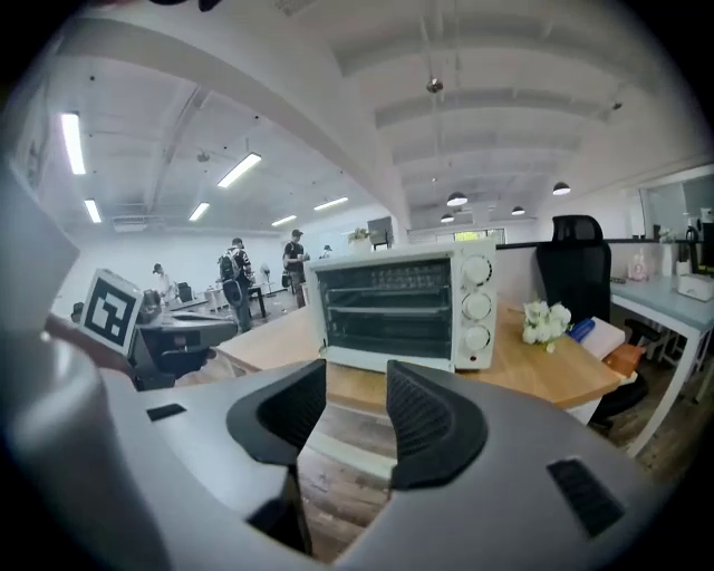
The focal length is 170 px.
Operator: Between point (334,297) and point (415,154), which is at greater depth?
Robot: point (415,154)
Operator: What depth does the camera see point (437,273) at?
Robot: 32.7 centimetres
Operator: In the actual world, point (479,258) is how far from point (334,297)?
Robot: 34.2 centimetres
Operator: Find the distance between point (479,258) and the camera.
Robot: 24.6 centimetres
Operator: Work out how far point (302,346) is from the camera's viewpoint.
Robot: 53.7 centimetres
